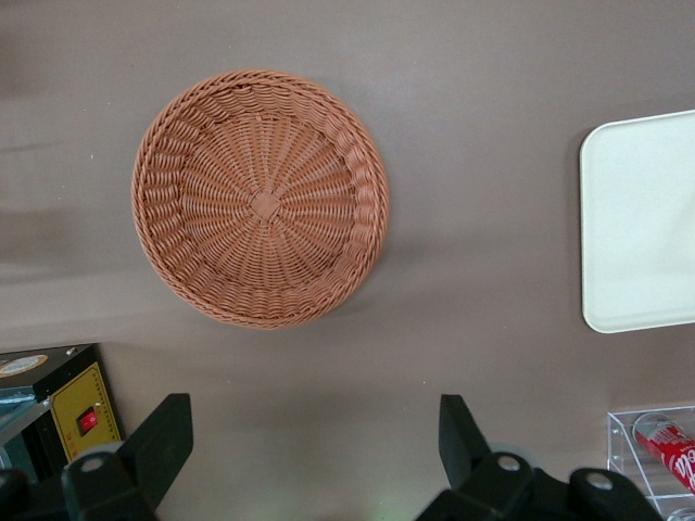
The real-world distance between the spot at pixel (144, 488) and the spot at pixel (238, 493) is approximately 610mm.
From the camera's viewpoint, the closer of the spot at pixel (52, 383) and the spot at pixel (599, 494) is the spot at pixel (599, 494).
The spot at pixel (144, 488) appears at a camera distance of 115mm.
